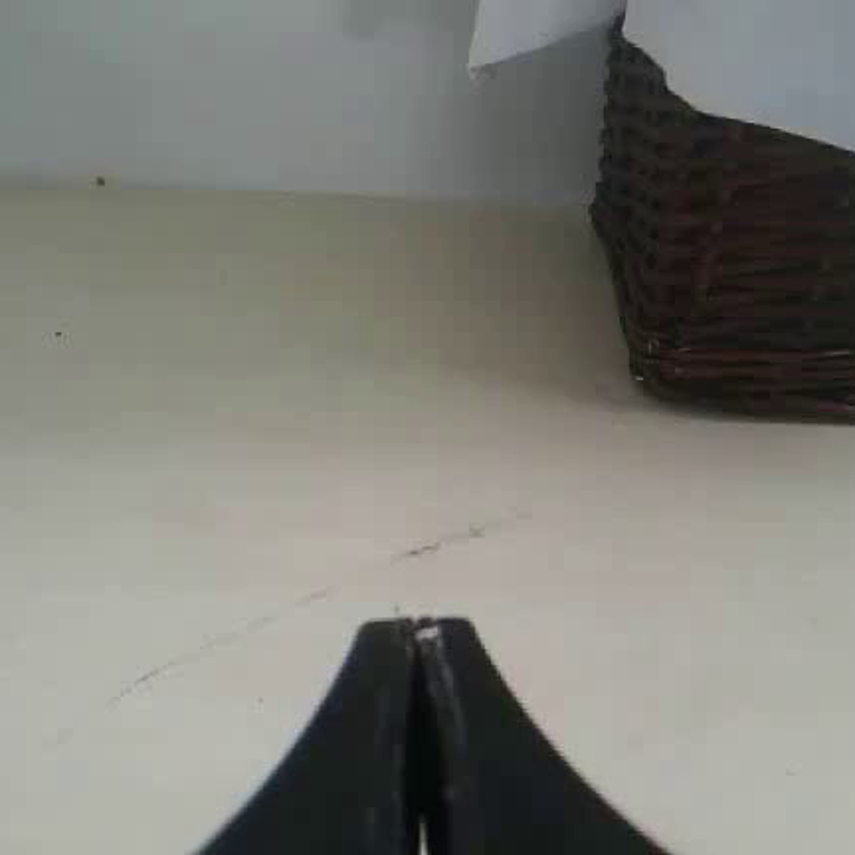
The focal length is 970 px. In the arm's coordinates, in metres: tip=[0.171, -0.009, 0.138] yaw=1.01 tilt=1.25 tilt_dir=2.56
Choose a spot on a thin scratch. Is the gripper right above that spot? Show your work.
Thin scratch: at (446, 541)
Where the gripper would land: below the picture
Offset right in the picture ~ 0.029 m
Offset up in the picture ~ 0.204 m
Picture right, in the arm's axes = (cos(yaw), sin(yaw)) = (cos(1.01), sin(1.01)) = (0.532, 0.847)
Picture up, in the arm's axes = (-sin(yaw), cos(yaw)) = (-0.847, 0.532)
Move = offset right * picture right + offset up * picture up = 0.029 * (0.532, 0.847) + 0.204 * (-0.847, 0.532) = (-0.157, 0.133) m
Goal = tip + move = (0.171, -0.009) + (-0.157, 0.133) = (0.014, 0.124) m
Distance to move = sqrt((-0.157)**2 + 0.133**2) = 0.206 m
Lined up (within 0.02 m)? 0.206 >= 0.02, so no
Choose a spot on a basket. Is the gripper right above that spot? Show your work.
Basket: at (802, 260)
Where the gripper would land: below the picture
Offset right in the picture ~ 0.178 m
Offset up in the picture ~ 0.302 m
Picture right, in the arm's axes = (cos(yaw), sin(yaw)) = (cos(1.01), sin(1.01)) = (0.532, 0.847)
Picture up, in the arm's axes = (-sin(yaw), cos(yaw)) = (-0.847, 0.532)
Move = offset right * picture right + offset up * picture up = 0.178 * (0.532, 0.847) + 0.302 * (-0.847, 0.532) = (-0.161, 0.311) m
Goal = tip + move = (0.171, -0.009) + (-0.161, 0.311) = (0.010, 0.302) m
Distance to move = sqrt((-0.161)**2 + 0.311**2) = 0.350 m
Lined up (within 0.02 m)? 0.350 >= 0.02, so no
